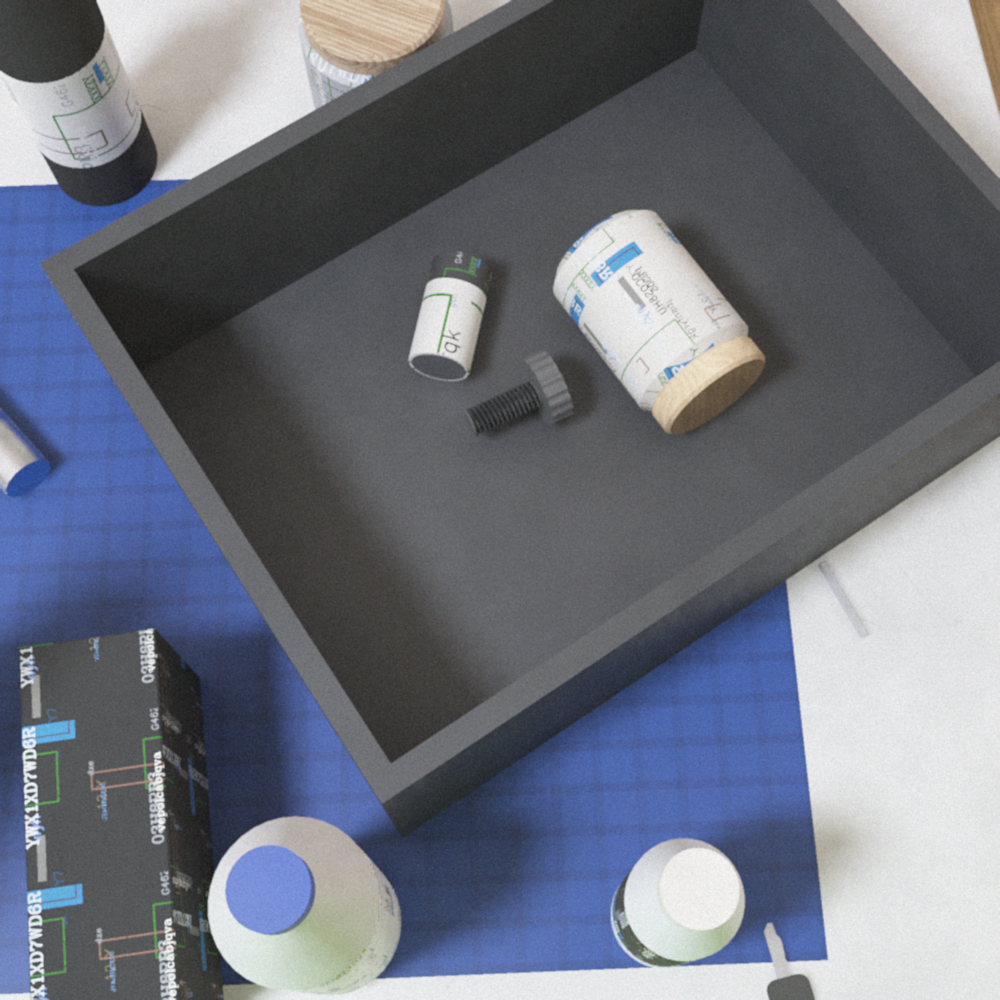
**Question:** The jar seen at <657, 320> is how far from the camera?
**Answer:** 71.8 cm

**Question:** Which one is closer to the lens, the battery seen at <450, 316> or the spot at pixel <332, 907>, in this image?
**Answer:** the spot at pixel <332, 907>

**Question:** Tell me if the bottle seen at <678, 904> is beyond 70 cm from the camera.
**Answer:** no

